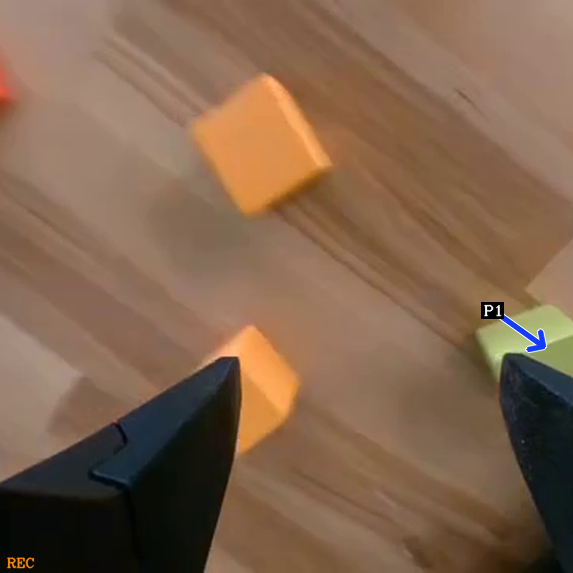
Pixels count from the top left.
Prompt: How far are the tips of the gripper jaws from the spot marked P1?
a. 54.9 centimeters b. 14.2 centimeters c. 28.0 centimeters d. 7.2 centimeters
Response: d.

